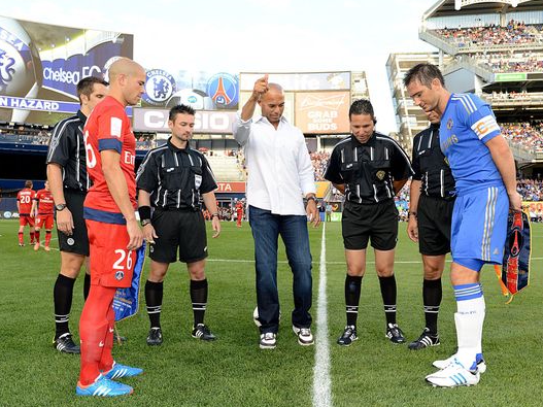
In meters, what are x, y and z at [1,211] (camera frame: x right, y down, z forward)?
(-18.94, 0.58, 38.50)

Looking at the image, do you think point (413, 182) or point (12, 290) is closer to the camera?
point (413, 182)

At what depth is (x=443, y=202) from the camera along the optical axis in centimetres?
478

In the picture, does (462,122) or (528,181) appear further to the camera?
(528,181)

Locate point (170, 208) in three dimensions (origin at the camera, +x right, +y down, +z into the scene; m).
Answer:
(-0.95, 0.05, 5.15)

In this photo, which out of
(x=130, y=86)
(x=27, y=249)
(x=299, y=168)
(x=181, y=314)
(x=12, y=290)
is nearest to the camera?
(x=130, y=86)

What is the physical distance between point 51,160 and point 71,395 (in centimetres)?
210

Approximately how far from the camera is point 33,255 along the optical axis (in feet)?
44.7

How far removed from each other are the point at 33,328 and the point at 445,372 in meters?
3.97

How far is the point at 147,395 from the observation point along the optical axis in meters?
3.48

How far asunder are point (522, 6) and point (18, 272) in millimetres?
65693

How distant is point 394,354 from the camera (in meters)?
4.44

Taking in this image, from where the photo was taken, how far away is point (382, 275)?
5.11m

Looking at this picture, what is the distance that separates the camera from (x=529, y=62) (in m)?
55.7

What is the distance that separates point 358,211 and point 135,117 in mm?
50020

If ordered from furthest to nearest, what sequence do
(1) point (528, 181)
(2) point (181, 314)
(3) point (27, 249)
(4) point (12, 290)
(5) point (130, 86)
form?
(1) point (528, 181) > (3) point (27, 249) > (4) point (12, 290) > (2) point (181, 314) > (5) point (130, 86)

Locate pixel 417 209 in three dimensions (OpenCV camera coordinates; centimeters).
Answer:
(137, 6, 507)

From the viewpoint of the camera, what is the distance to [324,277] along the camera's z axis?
9.60m

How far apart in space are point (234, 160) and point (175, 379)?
53.1 metres

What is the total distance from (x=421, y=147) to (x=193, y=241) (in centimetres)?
233

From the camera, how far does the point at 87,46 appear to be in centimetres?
4525

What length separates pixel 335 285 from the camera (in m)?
8.60
